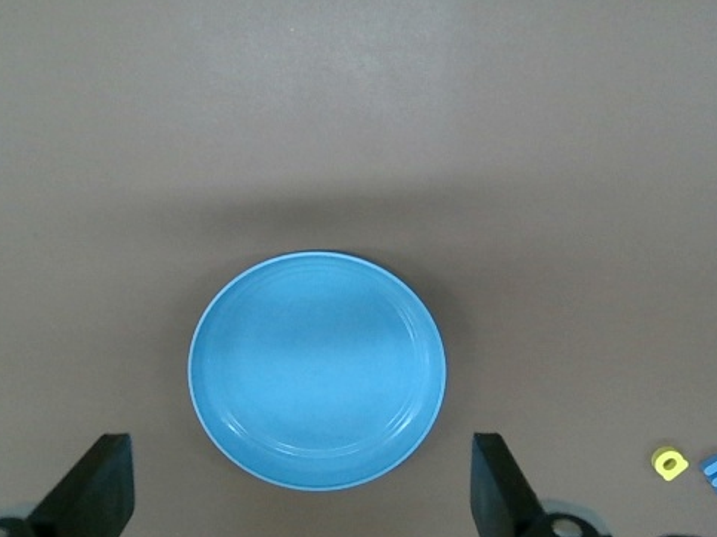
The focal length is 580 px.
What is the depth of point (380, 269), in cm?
42.5
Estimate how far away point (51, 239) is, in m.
0.444
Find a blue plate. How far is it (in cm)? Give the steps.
Position in the image: (316, 362)
Edge pixels: (189, 371), (444, 371)
Apparent span = 444 - 189 = 255 px
Real span ≈ 19.6 cm
Depth = focal length · real span / apparent span = 580 · 19.6 / 255 = 44.6 cm
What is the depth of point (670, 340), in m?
0.463
